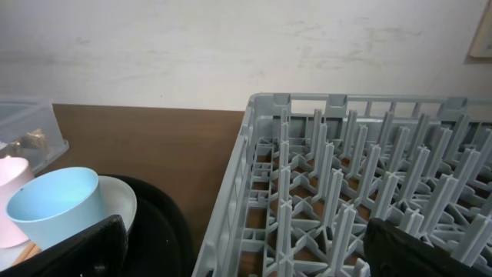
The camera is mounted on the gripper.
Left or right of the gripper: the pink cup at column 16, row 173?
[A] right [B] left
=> [B]
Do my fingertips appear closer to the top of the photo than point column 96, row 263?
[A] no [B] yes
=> [B]
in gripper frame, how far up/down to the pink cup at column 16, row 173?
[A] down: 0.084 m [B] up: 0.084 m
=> [A]
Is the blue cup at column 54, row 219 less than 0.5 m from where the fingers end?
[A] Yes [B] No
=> [A]
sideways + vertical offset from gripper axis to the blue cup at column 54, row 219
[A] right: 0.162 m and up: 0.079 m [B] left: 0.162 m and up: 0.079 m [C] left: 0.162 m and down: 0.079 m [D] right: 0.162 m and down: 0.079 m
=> [C]
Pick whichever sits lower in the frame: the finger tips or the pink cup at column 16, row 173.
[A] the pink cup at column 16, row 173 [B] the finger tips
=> [B]
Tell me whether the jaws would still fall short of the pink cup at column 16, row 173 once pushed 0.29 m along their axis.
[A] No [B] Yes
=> [A]
